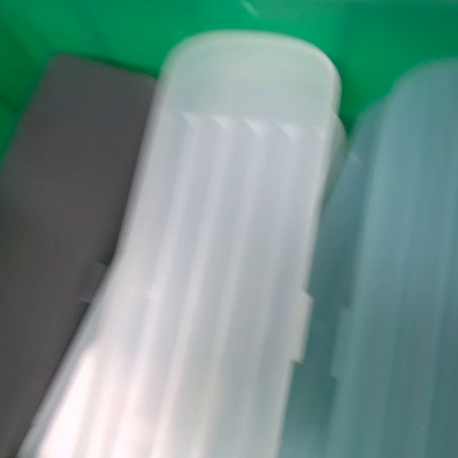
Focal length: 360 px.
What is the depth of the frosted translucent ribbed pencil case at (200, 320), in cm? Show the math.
Real span ≈ 9.0 cm
Edges: (100, 300), (303, 342)
Apparent span = √((303 − 100)² + (342 − 300)²) = 207 px
Depth = focal length × real span ÷ apparent span = 360 × 9.0 ÷ 207 = 15.7 cm
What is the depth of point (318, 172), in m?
0.15
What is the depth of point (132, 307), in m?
0.15
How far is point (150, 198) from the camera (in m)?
0.16
